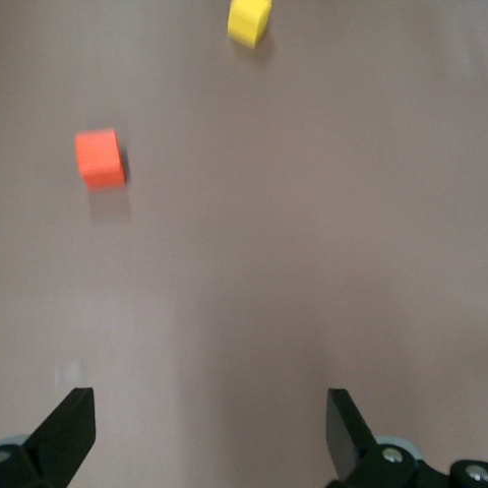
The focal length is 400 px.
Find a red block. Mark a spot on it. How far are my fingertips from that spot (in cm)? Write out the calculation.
Where the fingertips would meet: at (212, 397), depth ≈ 16.4 cm
Red block: at (102, 170), depth ≈ 48.2 cm
Forward = object depth - fingertip depth = 48.2 - 16.4 = 31.8 cm
Right of the fingertips ≈ -15.5 cm
Down from the fingertips ≈ -15.8 cm
Distance = sqrt(forward^2 + right^2 + down^2) = sqrt(31.8^2 + (-15.5)^2 + (-15.8)^2) = 38.7 cm
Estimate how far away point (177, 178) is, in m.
0.54
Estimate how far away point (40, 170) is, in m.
0.51
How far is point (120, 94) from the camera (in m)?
0.56
